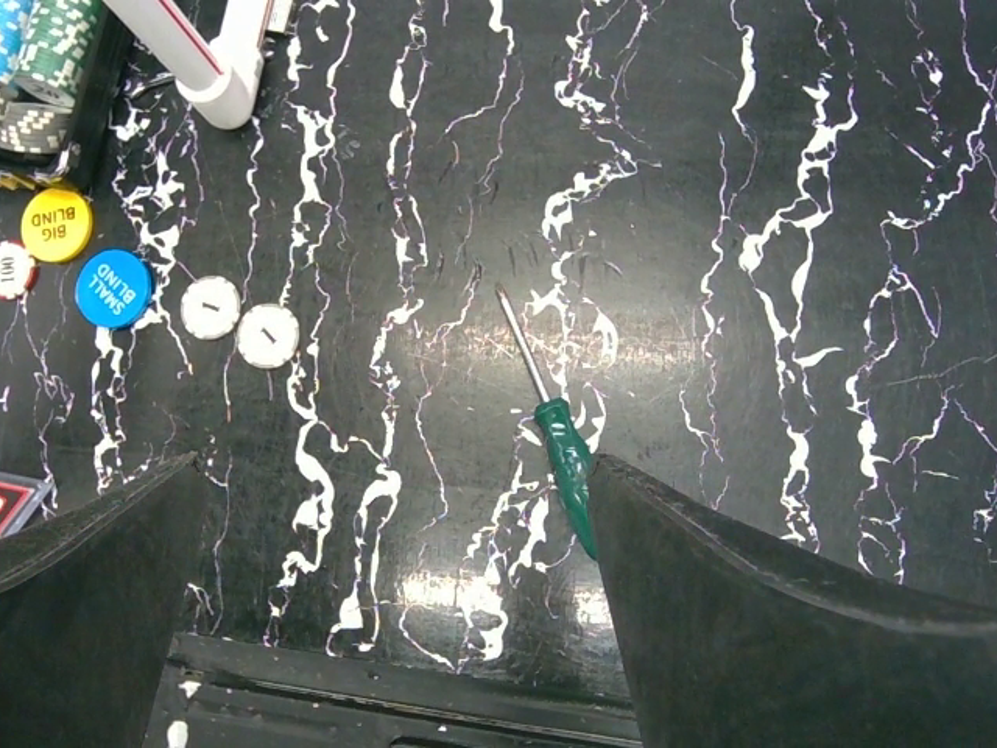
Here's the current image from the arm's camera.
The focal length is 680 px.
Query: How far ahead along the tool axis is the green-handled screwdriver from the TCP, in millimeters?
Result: 116
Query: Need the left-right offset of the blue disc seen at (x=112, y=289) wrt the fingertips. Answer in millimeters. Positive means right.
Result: -178
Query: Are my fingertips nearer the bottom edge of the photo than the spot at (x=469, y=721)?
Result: no
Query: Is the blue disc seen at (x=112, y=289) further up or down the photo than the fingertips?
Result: up
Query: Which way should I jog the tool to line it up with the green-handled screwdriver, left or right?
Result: right
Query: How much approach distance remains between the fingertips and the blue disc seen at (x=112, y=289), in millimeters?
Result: 239
